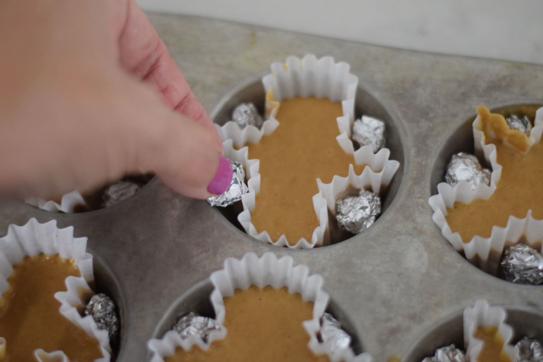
Which one is farther, camera-wise: the surface at (2, 148) or the white paper cupcake liner at pixel (307, 86)?

the white paper cupcake liner at pixel (307, 86)

Which one is farther, camera-wise: the surface at (449, 26) or the surface at (1, 124)?

the surface at (449, 26)

What's the distance to the surface at (488, 81) from the camera position, in centimetres? Write numbers in words.

twenty-five centimetres

